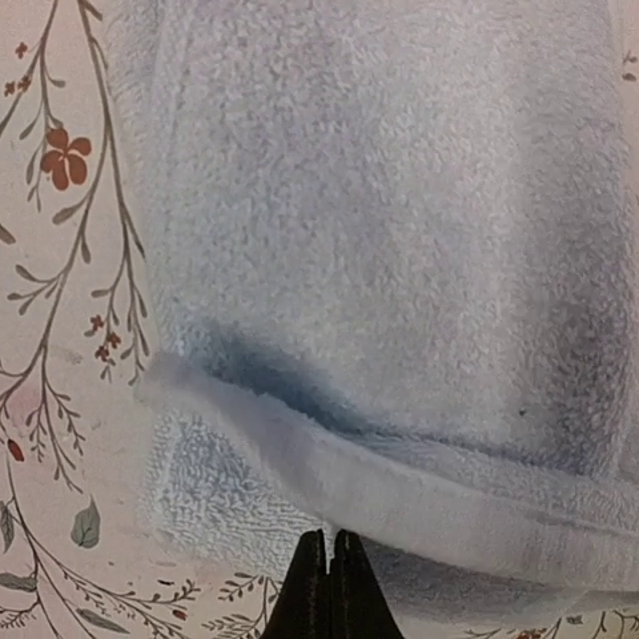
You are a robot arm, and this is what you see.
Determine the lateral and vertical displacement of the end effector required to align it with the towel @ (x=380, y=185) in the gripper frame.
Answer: 1.0 cm to the right, 7.3 cm up.
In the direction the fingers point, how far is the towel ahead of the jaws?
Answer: 3.3 cm.
